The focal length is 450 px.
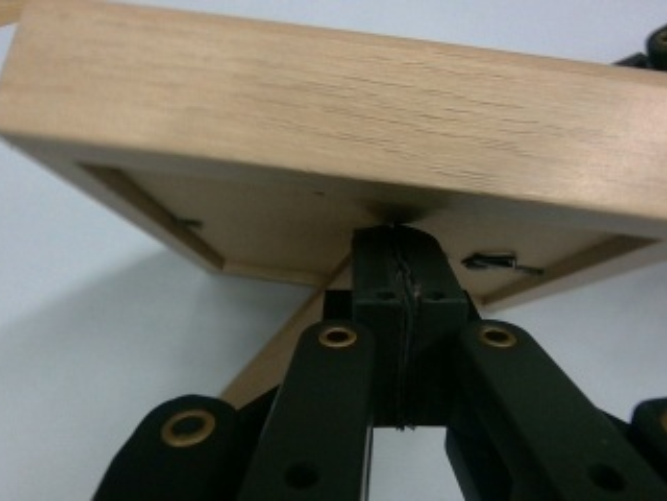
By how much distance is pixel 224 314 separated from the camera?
0.18 m

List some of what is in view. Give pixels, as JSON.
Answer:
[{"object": "wooden strip", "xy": [272, 362]}]

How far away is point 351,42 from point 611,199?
0.05m

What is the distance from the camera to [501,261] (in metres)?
0.12

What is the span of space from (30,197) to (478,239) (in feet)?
0.67

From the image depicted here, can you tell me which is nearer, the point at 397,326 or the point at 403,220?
the point at 397,326

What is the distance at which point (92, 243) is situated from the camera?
0.20 metres

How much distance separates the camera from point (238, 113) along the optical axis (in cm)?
7.6

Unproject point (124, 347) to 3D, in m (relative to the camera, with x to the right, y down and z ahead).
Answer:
(-0.077, 0.036, 0.169)

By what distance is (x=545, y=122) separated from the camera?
77mm

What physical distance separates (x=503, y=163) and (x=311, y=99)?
35 mm

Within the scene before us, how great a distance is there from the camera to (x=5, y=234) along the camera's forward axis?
0.20 meters

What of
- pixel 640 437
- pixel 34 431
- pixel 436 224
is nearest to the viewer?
pixel 640 437

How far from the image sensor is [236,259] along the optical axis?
0.593 ft

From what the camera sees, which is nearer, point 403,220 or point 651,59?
point 403,220

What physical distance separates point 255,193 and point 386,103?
36 mm

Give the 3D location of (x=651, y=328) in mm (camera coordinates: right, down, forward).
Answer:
(132, 32, 182)

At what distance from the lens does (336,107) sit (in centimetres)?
7.6
